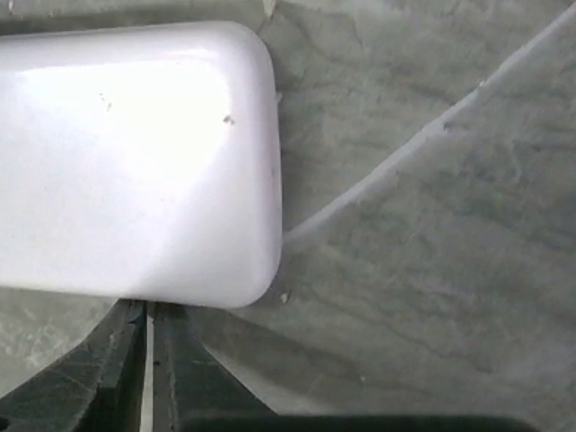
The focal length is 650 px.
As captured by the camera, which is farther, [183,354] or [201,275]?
[201,275]

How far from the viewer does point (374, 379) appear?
14.7 cm

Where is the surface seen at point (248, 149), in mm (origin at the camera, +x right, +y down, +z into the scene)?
(-7, -12, 112)

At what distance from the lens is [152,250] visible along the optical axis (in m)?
0.123

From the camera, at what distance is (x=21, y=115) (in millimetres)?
116

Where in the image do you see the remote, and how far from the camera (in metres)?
[83,155], 0.117 metres

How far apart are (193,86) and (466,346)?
0.253ft

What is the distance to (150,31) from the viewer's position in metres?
0.110

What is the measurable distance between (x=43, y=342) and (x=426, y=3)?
0.400 feet

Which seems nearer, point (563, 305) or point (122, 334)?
point (122, 334)

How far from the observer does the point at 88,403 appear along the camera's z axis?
0.261 feet

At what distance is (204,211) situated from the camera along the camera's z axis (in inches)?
4.65

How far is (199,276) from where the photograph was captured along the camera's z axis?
12.5 centimetres

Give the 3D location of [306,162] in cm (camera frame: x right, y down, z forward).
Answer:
(0.3, -1.0, 12.9)

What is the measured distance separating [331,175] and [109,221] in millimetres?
44

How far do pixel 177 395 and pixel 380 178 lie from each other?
0.062 m

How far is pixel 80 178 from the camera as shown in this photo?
0.119 meters
